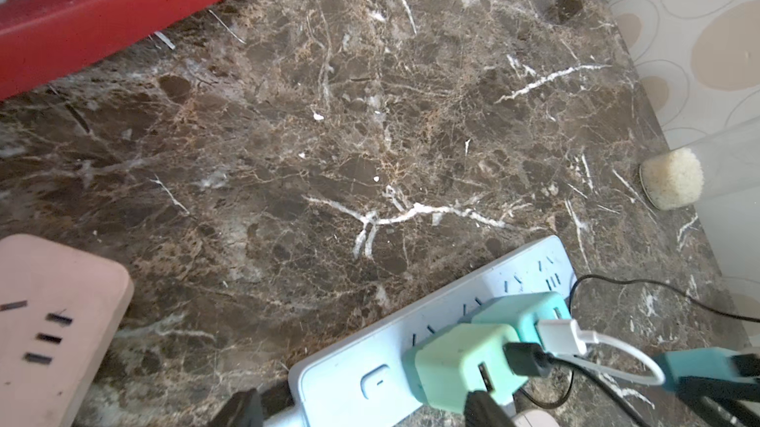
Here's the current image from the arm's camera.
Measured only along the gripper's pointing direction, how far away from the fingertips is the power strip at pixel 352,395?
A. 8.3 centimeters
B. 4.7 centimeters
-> B.
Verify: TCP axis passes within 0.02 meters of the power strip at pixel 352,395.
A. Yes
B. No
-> B.
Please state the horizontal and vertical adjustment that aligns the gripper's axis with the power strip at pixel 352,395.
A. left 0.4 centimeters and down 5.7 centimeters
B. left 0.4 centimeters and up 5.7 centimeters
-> A.
